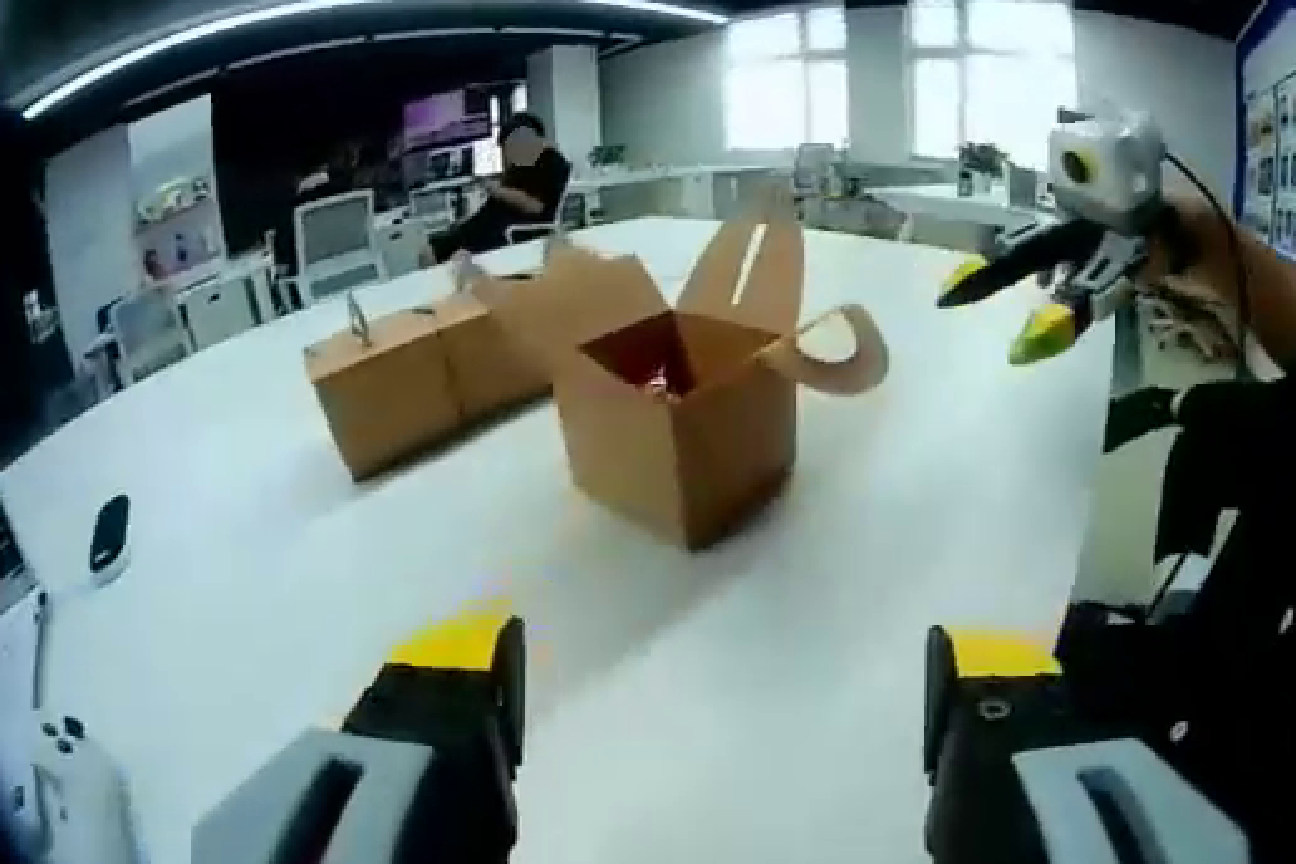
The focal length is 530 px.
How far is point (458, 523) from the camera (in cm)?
27.0
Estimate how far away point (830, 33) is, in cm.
409.9
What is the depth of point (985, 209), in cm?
194.5
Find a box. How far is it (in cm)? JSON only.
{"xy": [699, 458], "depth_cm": 23.7}
